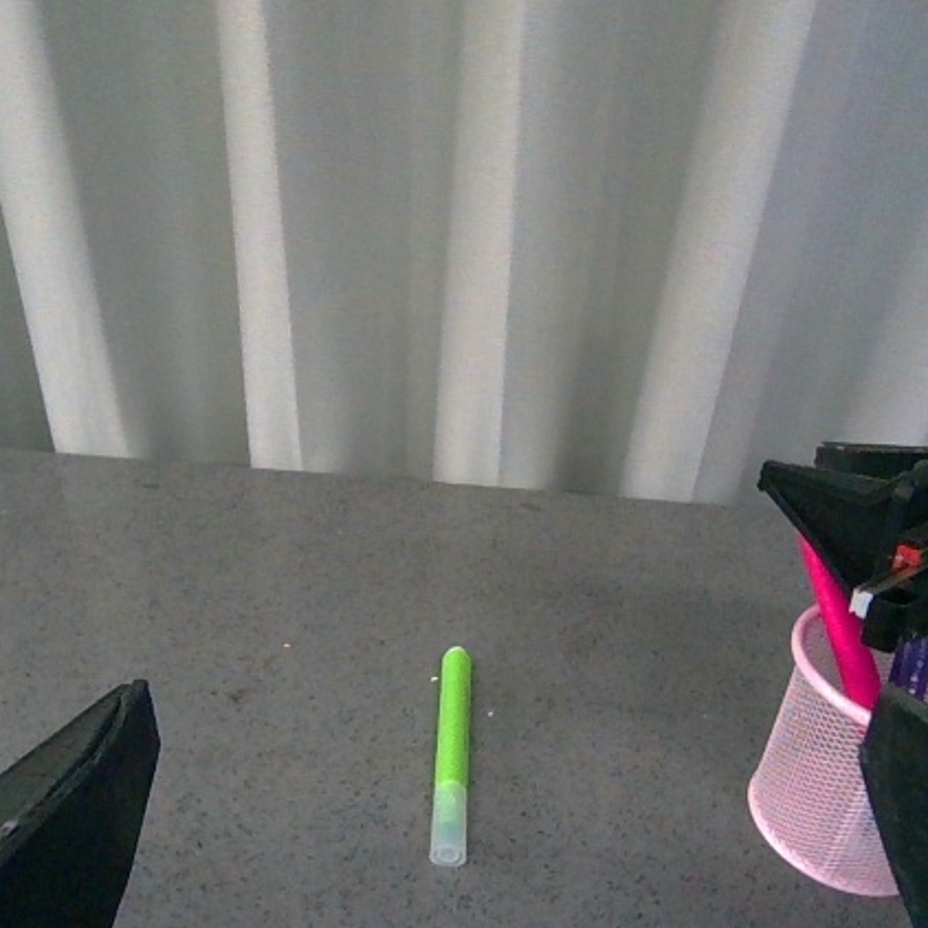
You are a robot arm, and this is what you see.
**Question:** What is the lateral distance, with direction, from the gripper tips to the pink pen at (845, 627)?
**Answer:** Probably 14.6 centimeters to the right.

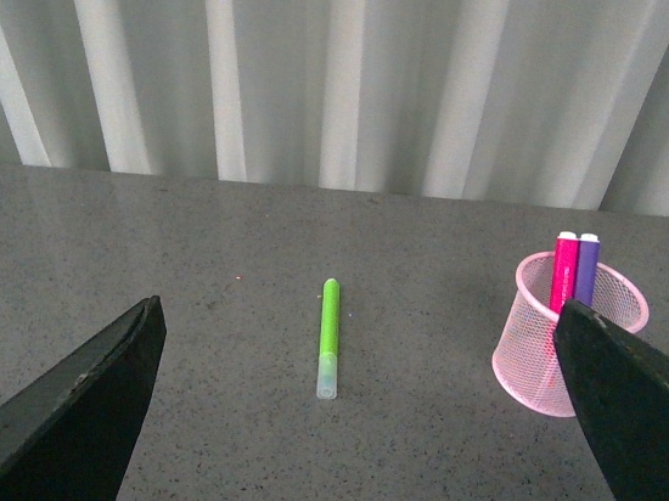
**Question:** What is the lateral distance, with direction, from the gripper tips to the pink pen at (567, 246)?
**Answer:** Probably 17.5 centimeters to the right.

